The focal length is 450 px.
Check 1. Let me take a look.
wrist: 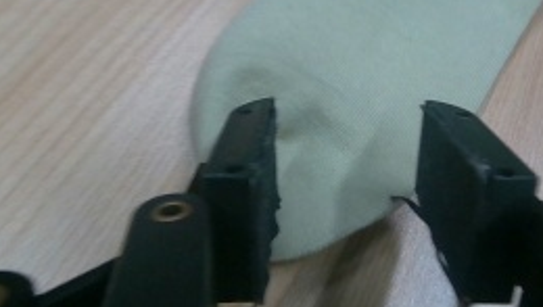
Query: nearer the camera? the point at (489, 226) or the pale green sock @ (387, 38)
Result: point at (489, 226)
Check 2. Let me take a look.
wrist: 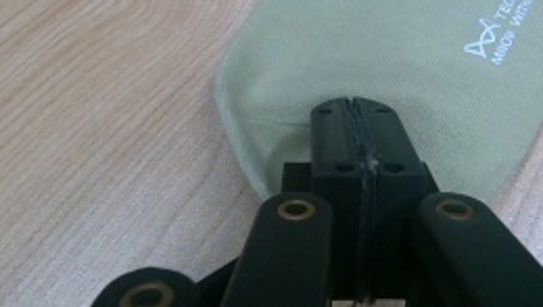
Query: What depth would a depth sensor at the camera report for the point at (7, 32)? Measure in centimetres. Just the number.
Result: 13.8
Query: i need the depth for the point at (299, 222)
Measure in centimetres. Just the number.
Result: 7.0
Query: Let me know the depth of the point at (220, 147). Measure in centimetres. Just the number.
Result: 11.5
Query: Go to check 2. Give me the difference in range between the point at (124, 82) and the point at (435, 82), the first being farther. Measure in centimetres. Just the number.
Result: 2.8
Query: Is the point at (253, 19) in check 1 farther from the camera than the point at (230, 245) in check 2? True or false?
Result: true
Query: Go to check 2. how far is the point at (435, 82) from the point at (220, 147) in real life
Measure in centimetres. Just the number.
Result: 5.4
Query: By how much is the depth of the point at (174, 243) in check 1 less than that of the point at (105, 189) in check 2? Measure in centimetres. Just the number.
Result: 5.2
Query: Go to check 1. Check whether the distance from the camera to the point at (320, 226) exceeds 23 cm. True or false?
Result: false
